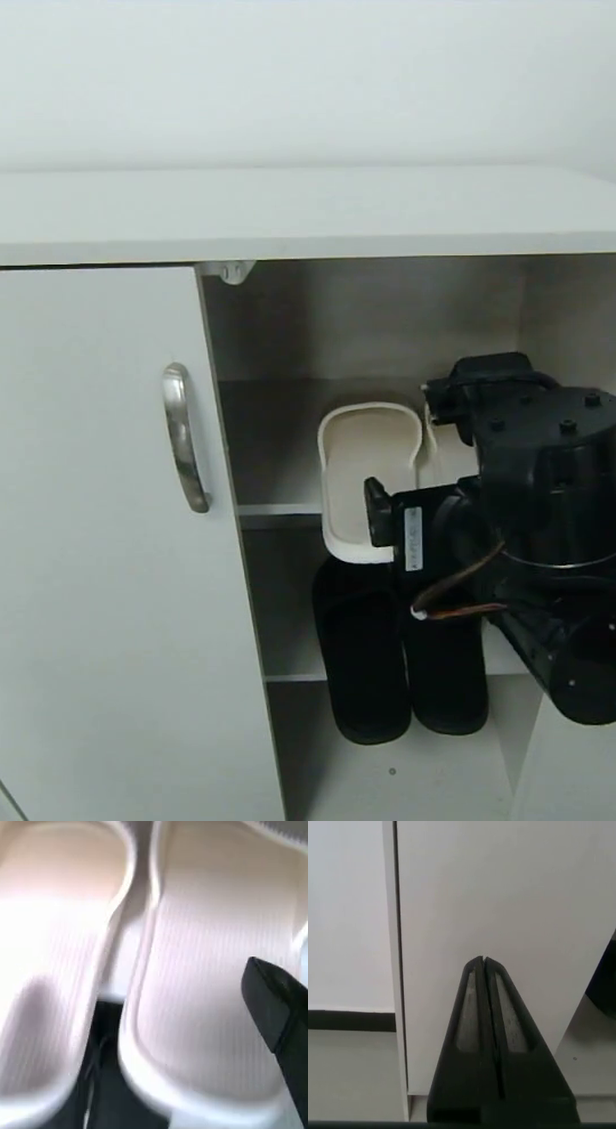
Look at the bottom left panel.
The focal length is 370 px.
Is the surface at [26, 982] nearer the camera than the surface at [22, 862] is?
Answer: Yes.
How far away does the surface at [22, 977] sit from the point where this was shot?
Answer: 17.6 cm.
between the surface at [32, 849] and the surface at [34, 980] which is further from camera
Answer: The surface at [32, 849].
Where along the depth axis is the surface at [25, 1015], counting from the camera?
Answer: 16.5 cm.
From the camera, how far is the surface at [203, 879]?
Answer: 22.1 cm.
